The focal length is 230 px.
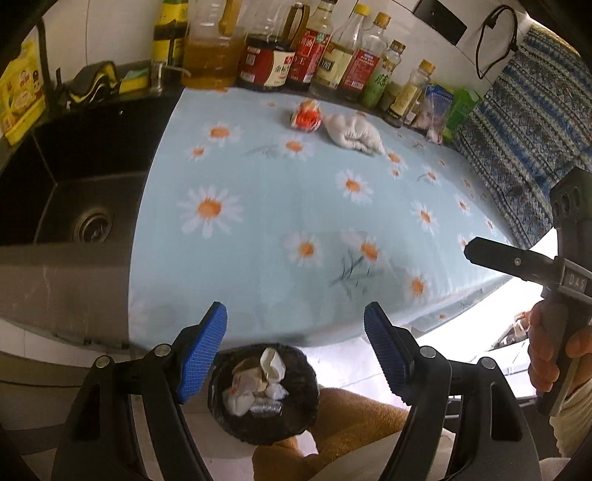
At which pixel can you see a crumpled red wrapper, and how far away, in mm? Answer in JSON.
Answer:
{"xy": [306, 114], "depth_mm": 294}

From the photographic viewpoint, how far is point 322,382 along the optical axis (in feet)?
3.13

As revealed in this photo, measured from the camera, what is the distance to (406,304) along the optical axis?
0.744ft

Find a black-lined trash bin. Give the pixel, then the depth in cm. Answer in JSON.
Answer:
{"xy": [264, 394], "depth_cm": 48.9}

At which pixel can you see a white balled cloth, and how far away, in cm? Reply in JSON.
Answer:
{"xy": [353, 134], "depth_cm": 30.9}

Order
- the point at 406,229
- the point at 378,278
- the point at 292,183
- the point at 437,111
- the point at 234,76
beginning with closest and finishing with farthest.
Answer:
the point at 378,278 < the point at 292,183 < the point at 406,229 < the point at 234,76 < the point at 437,111

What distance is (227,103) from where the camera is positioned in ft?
1.04

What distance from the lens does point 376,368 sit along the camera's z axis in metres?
1.06

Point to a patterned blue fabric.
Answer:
(525, 140)

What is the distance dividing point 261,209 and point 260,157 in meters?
0.08

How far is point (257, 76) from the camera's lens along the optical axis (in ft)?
1.10

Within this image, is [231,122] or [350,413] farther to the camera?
[350,413]

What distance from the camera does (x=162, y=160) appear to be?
0.726ft

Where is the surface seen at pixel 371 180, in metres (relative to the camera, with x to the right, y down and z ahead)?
(0.109, -0.099, 0.314)

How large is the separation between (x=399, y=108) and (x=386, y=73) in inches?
3.72

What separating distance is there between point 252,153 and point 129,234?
0.984ft

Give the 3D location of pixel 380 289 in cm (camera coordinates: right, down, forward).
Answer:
(8.7, 4.4, 22.6)

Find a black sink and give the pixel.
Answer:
(74, 185)

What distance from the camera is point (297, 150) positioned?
0.30m

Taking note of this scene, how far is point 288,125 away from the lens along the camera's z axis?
325 mm

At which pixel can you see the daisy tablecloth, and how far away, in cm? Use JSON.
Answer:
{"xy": [288, 229], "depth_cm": 22.7}

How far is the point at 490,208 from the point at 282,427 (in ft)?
2.64

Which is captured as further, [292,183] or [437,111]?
[437,111]
